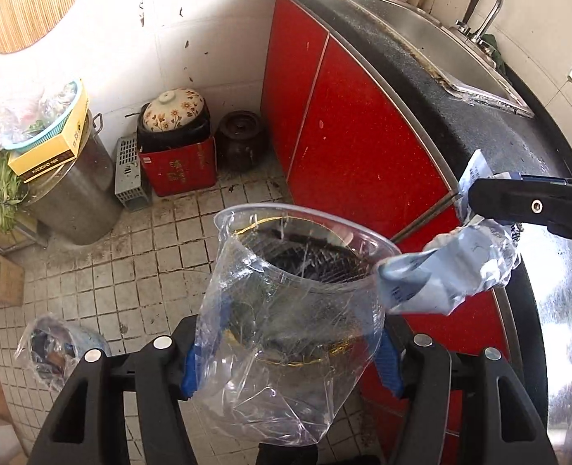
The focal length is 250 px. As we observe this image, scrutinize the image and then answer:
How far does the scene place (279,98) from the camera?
2.469 feet

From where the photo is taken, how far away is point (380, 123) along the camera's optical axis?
33.9cm

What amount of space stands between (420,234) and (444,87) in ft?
0.67

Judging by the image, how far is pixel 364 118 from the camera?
1.227ft

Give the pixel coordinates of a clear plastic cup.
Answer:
(290, 291)

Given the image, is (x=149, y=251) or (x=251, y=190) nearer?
(x=149, y=251)

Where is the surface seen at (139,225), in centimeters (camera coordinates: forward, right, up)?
(89.1, -58.4, 2.6)

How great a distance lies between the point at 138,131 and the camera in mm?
713

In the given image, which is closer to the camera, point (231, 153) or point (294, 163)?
point (294, 163)

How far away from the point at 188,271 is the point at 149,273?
0.15 m

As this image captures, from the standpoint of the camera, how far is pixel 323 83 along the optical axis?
1.532 ft

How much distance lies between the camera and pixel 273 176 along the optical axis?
1063 mm

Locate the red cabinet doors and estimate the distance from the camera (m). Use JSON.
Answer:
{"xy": [356, 134], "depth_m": 0.412}

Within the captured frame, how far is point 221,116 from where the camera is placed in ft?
3.23

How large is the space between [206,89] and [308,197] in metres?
0.59

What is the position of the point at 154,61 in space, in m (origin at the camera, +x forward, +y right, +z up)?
(0.636, -0.456, 0.580)

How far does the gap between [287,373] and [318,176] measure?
1.928ft

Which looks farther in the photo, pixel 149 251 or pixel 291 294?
pixel 149 251

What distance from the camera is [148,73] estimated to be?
66.8cm
